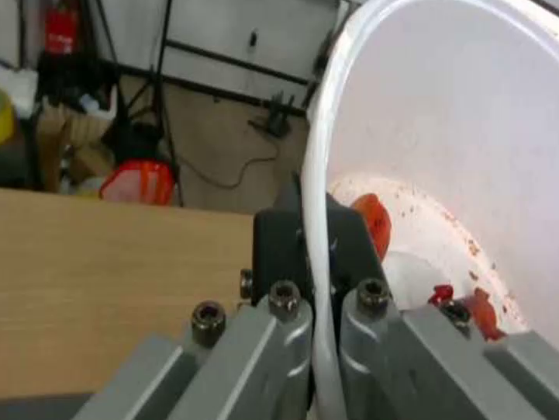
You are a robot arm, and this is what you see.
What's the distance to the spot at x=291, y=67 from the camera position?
It's about 3.007 m away.

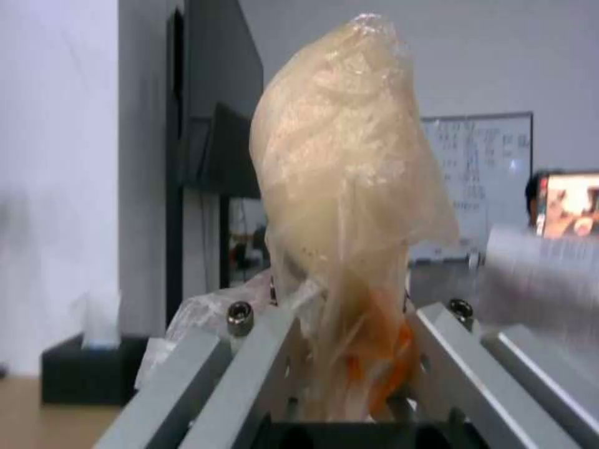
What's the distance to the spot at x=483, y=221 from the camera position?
It's about 2.596 m away.

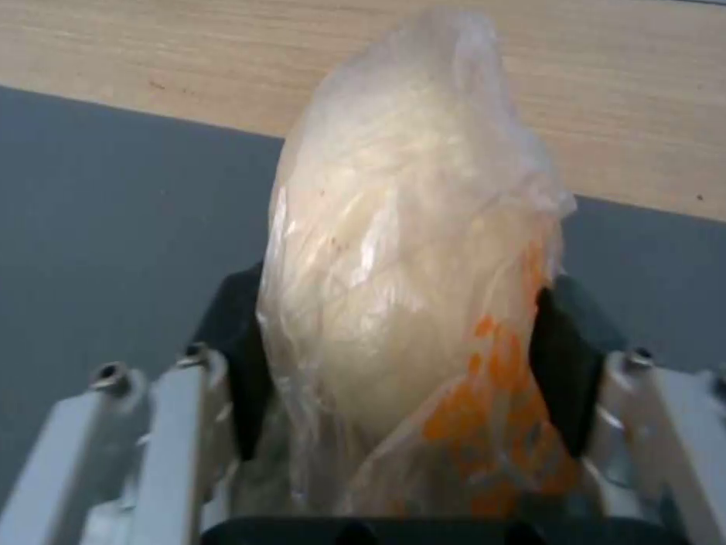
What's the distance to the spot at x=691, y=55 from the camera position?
It's about 0.244 m away.

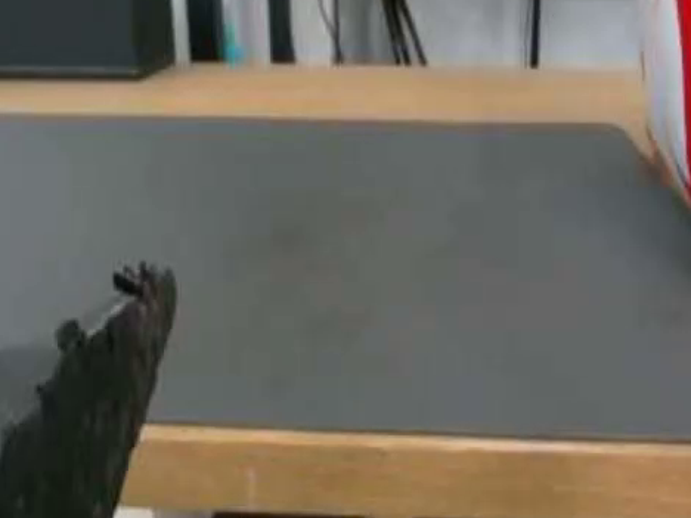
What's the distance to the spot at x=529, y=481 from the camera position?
It's about 0.261 m away.

